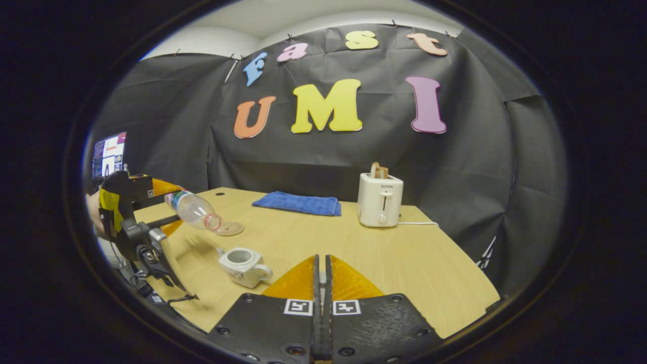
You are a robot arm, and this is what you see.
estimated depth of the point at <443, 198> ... 55.5 centimetres
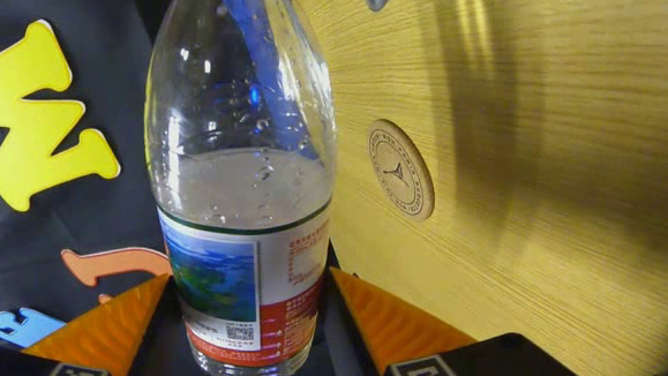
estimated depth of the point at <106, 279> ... 67.9 centimetres
